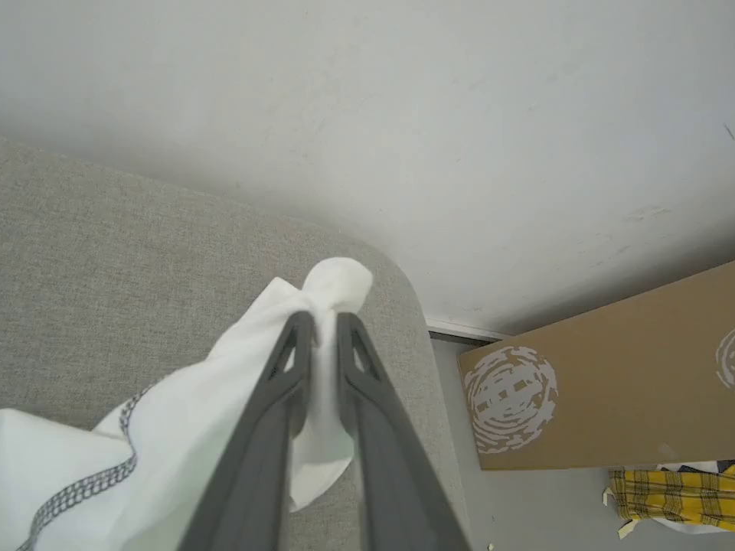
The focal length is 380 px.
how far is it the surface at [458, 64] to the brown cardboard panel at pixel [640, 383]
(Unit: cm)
56.2 cm.
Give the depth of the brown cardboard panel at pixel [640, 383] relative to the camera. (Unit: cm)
60.8 cm.
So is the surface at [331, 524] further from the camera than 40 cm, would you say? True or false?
False.
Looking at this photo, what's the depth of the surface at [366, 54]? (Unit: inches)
11.0 in.
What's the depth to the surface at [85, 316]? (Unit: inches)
7.2 in.
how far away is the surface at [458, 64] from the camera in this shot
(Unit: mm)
298 mm.
